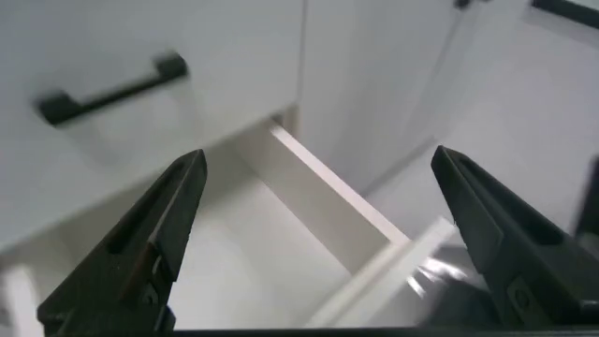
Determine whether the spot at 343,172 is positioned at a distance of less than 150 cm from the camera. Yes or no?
Yes

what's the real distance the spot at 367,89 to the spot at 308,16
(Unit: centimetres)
22.2 cm

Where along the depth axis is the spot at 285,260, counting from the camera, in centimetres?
44.2 cm

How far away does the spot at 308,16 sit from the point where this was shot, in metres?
0.326 m

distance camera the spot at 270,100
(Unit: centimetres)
36.7 cm

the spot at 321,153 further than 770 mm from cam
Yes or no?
No

